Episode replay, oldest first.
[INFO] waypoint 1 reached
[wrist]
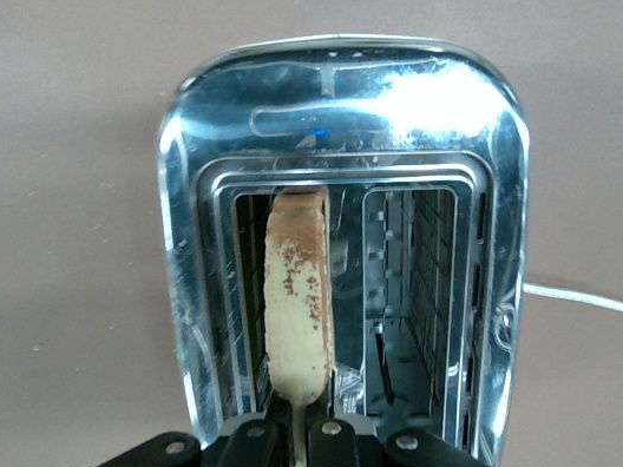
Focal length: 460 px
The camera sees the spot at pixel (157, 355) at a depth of 42 centimeters.
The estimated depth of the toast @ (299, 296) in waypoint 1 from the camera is 14 centimeters.
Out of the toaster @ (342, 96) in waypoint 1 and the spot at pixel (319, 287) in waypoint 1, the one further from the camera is the toaster @ (342, 96) in waypoint 1.
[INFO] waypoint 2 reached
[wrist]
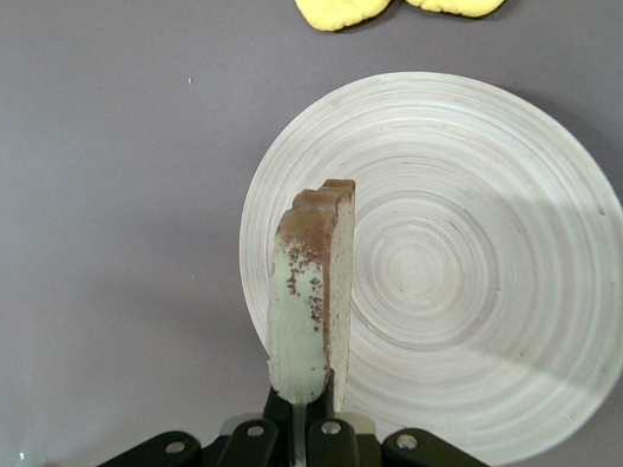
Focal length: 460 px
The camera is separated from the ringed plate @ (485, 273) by 33 centimeters.
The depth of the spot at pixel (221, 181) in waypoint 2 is 46 centimeters.
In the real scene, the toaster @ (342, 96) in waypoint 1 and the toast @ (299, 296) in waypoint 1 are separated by 8 centimeters, point to point.
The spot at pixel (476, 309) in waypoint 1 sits 20 centimeters from the camera.
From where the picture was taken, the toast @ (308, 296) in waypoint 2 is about 14 centimeters away.
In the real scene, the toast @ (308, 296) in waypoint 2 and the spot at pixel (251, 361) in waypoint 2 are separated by 38 centimeters, point to point.
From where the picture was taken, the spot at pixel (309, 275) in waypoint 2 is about 14 centimeters away.
